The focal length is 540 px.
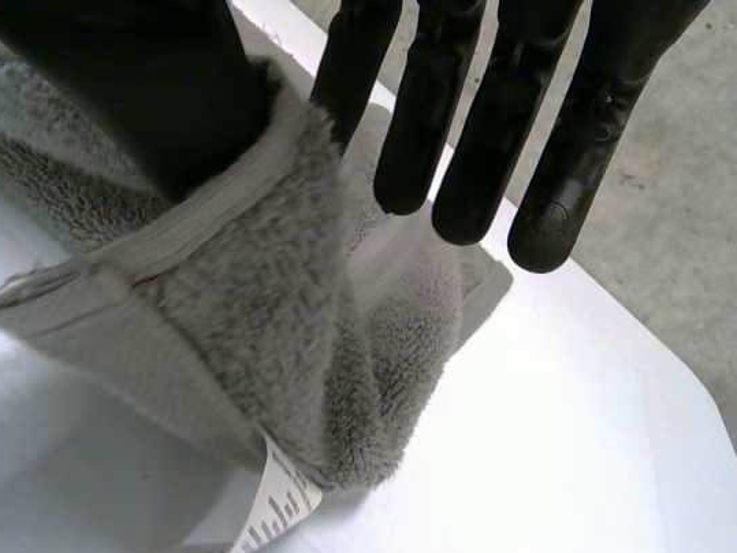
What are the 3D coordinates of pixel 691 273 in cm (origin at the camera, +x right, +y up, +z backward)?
(36.0, 0.4, -59.5)

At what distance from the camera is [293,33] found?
59.6 cm

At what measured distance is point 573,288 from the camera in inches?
21.90

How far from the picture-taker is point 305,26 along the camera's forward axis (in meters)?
0.635

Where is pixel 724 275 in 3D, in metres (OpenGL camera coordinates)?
(0.390, 0.001, -0.584)

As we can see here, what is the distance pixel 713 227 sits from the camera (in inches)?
22.57

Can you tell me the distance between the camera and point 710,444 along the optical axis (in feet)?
1.554

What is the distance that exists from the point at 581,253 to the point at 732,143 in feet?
0.617

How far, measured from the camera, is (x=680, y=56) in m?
0.537

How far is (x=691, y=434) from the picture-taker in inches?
18.08

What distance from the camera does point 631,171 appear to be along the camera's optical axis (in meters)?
0.587

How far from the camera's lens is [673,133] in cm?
56.0

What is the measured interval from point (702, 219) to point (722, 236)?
0.027 metres

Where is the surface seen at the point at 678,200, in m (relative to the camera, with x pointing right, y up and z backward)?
(0.338, 0.083, -0.578)
